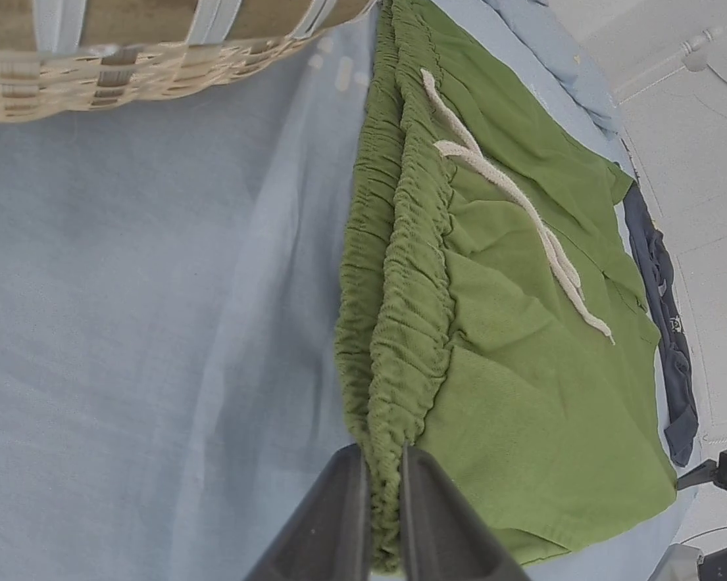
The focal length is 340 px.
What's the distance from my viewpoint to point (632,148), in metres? 0.951 m
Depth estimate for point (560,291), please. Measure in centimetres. 21.0 cm
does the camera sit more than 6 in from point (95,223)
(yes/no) No
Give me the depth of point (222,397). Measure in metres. 0.098 m
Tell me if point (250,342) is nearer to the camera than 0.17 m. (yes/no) Yes
